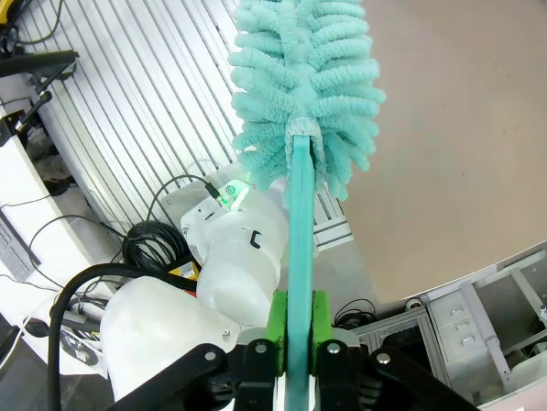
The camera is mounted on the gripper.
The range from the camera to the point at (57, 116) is 57.9 centimeters.
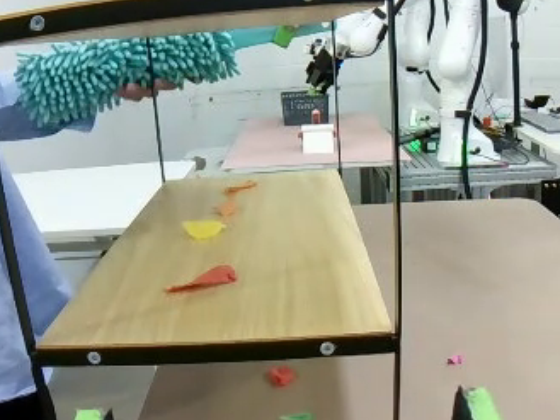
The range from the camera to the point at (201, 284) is 39.5 centimeters.
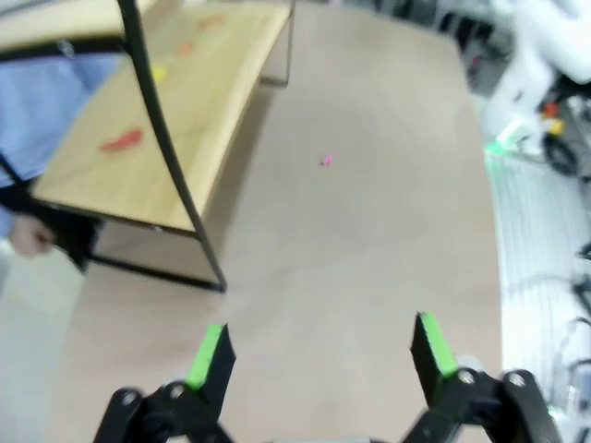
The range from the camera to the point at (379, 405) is 35.3 centimeters.
